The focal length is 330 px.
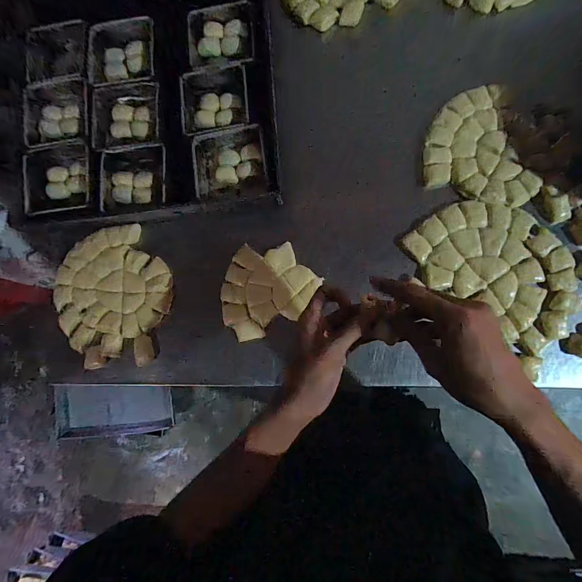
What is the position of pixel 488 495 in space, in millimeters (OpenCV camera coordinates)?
(238, 247, 398)

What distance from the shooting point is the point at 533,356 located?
1.573ft

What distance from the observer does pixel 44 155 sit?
0.585 m

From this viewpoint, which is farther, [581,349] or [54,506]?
[54,506]

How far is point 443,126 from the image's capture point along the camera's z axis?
1.693ft

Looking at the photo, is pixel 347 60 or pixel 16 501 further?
pixel 16 501

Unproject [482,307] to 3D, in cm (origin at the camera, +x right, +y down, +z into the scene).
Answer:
(16.4, 1.4, 28.3)

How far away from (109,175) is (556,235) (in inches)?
27.88

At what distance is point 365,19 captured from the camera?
55.4 centimetres

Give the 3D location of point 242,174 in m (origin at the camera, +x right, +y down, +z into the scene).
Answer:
(-0.080, -0.192, 0.548)

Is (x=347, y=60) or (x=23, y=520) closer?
(x=347, y=60)

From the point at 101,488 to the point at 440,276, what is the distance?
1.582m

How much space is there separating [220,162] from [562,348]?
1.953 feet

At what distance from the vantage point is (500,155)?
19.89 inches

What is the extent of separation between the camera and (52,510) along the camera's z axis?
139.2cm

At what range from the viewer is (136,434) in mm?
1382

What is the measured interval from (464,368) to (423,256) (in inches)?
10.23

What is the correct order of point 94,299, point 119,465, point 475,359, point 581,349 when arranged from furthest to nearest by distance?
point 119,465, point 94,299, point 581,349, point 475,359

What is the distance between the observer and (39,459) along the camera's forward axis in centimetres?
140.8

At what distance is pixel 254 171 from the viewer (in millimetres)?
550

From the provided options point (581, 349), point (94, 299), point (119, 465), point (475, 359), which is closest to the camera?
point (475, 359)

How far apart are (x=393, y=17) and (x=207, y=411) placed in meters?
1.372

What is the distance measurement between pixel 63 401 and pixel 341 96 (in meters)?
1.554
